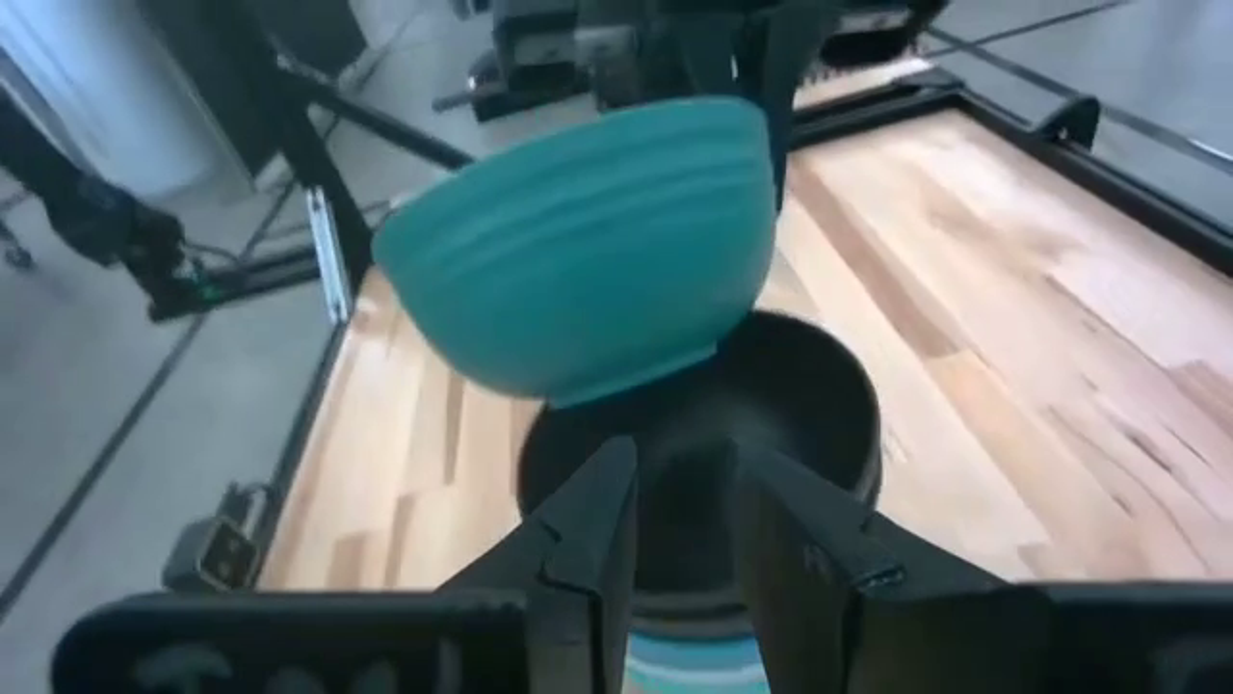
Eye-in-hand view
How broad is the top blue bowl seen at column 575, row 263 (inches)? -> 4.6 in
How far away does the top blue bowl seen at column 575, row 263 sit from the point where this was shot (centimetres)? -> 16.7 cm
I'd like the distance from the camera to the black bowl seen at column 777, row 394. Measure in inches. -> 10.2 in
